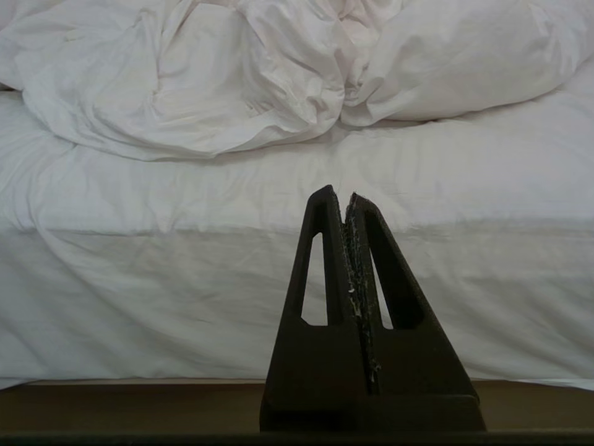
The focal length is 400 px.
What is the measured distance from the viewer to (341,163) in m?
0.417

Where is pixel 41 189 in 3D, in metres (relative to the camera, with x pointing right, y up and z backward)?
(-0.260, 0.034, -0.418)

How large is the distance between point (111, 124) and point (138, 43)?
0.159m

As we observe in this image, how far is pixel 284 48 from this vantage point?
40.0 centimetres

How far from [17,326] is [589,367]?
653 millimetres

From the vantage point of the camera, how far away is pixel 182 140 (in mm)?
406

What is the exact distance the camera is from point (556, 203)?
372 millimetres

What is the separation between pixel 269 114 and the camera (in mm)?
413

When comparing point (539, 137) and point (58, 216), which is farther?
point (539, 137)

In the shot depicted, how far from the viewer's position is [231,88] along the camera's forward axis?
460 millimetres

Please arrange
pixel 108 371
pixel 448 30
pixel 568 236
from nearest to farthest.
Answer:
pixel 568 236
pixel 448 30
pixel 108 371

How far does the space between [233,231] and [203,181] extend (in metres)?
0.064

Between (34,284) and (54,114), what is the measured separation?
0.216 meters

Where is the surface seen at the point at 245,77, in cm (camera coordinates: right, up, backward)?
(-5.6, 15.8, -43.7)

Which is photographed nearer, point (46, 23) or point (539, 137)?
point (539, 137)

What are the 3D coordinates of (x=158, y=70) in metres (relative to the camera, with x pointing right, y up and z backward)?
(-0.173, 0.189, -0.505)

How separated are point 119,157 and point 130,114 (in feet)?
0.162

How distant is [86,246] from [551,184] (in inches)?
18.34

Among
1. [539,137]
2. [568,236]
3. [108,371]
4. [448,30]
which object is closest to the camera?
[568,236]

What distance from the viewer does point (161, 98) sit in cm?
46.2

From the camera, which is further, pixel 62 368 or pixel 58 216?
pixel 62 368

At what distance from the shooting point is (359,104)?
44.6 centimetres

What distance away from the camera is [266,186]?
15.81 inches
